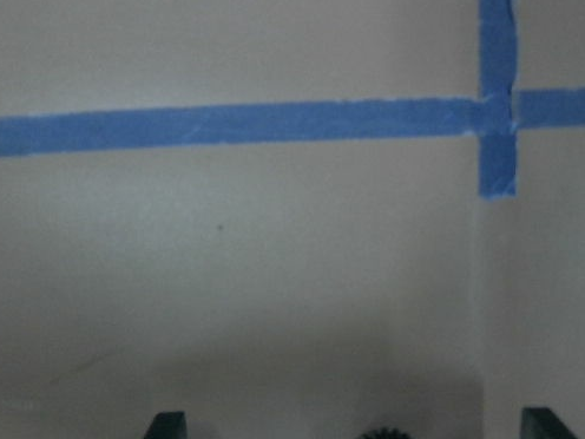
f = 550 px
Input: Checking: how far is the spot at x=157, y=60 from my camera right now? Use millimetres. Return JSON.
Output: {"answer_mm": 139}
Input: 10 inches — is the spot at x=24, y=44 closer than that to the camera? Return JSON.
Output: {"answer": true}
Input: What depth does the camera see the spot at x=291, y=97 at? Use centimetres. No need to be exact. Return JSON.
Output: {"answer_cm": 14}
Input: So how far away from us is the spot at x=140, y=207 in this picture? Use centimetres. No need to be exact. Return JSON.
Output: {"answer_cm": 14}
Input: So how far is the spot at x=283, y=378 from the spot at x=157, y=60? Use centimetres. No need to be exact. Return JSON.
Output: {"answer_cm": 9}
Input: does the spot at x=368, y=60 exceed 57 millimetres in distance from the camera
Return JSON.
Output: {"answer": true}
